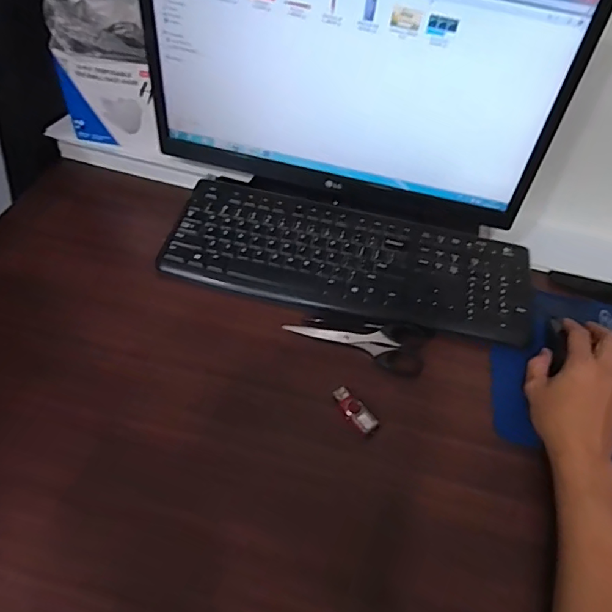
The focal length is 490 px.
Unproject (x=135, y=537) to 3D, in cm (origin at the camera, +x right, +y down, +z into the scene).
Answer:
(-13.5, 18.4, 42.7)

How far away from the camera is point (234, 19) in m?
0.48

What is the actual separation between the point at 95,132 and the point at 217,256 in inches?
10.12

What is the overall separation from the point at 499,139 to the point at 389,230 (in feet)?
0.57

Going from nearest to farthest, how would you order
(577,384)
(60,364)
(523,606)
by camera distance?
(523,606) → (577,384) → (60,364)

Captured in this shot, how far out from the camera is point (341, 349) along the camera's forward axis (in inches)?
21.27

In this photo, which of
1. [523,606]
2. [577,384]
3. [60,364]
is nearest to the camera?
[523,606]

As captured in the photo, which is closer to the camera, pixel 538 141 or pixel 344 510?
pixel 344 510

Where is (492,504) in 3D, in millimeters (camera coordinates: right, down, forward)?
(172, 179, 448)

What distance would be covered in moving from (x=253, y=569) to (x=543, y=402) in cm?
30.6

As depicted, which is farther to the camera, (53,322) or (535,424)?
(53,322)

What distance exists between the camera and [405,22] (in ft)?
1.43

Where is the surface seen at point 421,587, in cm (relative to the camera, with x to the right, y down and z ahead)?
(9.5, 22.5, 40.8)

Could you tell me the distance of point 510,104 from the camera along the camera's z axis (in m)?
0.47

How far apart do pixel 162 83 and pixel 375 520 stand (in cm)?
50.4

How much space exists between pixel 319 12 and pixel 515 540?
51.8cm

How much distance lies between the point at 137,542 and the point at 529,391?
38.7cm

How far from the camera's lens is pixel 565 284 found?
631 millimetres

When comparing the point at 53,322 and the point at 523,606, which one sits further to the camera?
the point at 53,322

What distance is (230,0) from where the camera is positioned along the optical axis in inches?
18.29

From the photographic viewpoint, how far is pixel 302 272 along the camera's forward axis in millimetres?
583

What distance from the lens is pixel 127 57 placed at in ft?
1.86

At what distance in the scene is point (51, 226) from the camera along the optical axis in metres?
0.63
